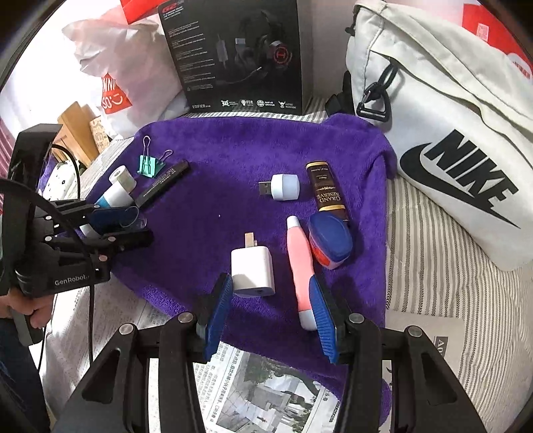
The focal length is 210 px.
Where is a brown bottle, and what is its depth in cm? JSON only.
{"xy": [324, 191], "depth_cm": 17.3}
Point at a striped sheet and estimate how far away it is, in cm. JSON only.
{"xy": [433, 266], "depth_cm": 13.8}
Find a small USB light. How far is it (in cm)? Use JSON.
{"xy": [281, 188], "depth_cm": 16.8}
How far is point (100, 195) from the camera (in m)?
0.202
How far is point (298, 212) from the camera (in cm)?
17.6
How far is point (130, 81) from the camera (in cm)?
20.0
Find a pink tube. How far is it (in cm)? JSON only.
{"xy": [301, 266], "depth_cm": 13.8}
